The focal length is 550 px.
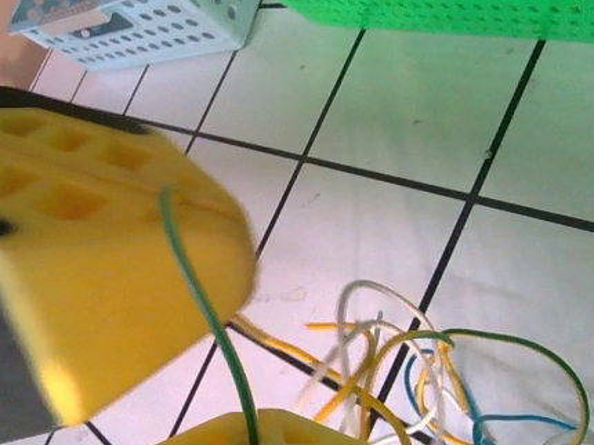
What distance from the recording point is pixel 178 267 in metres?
0.081

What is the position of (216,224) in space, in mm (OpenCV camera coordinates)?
(-13, 0, 86)

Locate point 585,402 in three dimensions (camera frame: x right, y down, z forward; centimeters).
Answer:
(9.8, 6.2, 19.3)

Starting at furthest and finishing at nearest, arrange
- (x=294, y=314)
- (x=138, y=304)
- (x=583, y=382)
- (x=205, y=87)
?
(x=205, y=87) → (x=294, y=314) → (x=583, y=382) → (x=138, y=304)

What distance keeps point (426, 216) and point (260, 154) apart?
0.116m

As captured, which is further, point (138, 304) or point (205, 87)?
point (205, 87)

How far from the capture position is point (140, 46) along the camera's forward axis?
0.401 meters

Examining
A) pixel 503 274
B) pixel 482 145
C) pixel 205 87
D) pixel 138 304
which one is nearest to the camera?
pixel 138 304

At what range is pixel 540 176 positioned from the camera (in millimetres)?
232

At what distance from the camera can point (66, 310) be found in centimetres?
7.4

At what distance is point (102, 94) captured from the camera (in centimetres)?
46.6

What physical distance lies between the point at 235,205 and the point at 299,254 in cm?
19.4

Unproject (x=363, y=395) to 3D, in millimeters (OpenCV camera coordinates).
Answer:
(28, 73, 229)

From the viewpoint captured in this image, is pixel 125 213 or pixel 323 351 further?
pixel 323 351

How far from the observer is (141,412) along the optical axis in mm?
307

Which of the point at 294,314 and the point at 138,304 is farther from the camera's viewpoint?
the point at 294,314

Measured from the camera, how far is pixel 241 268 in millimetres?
89

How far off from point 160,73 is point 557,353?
34.0 centimetres

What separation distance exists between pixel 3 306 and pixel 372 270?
202 mm

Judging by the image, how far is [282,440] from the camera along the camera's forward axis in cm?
7.7

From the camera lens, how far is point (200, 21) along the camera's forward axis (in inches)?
13.67

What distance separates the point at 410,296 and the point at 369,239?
36 millimetres

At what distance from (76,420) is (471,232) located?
0.633 feet
